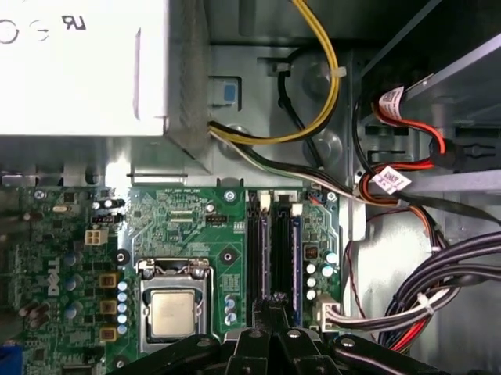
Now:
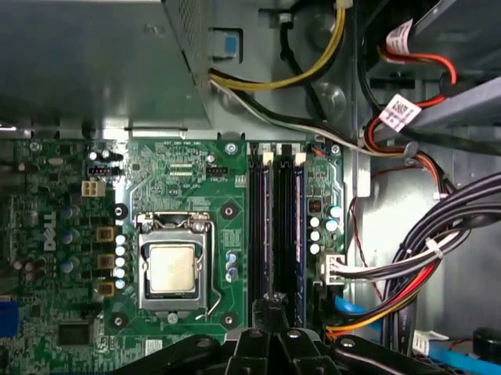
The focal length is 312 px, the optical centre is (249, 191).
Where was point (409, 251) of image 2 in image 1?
[401, 303]
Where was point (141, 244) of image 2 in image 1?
[142, 290]
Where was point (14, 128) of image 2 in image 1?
[19, 175]
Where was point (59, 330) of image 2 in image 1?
[62, 373]
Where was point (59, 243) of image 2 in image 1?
[63, 288]
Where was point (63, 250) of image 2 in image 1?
[67, 295]
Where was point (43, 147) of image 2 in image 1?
[47, 195]
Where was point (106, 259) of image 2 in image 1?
[109, 305]
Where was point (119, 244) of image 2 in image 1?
[121, 290]
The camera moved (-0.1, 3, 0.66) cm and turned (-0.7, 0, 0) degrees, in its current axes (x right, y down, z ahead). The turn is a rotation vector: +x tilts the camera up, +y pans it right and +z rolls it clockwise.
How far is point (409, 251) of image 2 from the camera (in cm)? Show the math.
Same point in image 1: (401, 303)
Lens distortion: small
Without the rotation = (401, 303) rotated by (0.7, 0, 0) degrees = (400, 299)
Disparity in y = 299 - 251 = 48 px
Pixels from centre = 299 - 191 = 108 px
Depth = (focal length * move down - pixels from centre * move ahead) / disparity = (312 * 3 - 108 * 0.66) / 48 = (936 - 71.28) / 48 = 864.72 / 48 = 18.0 cm
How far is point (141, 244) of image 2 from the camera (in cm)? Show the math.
Same point in image 1: (142, 290)
Lens distortion: small
Without the rotation = (142, 290) rotated by (0.7, 0, 0) degrees = (142, 286)
Disparity in y = 286 - 244 = 42 px
Pixels from centre = 286 - 191 = 95 px
Depth = (focal length * move down - pixels from centre * move ahead) / disparity = (312 * 3 - 95 * 0.66) / 42 = (936 - 62.7) / 42 = 873.3 / 42 = 20.8 cm
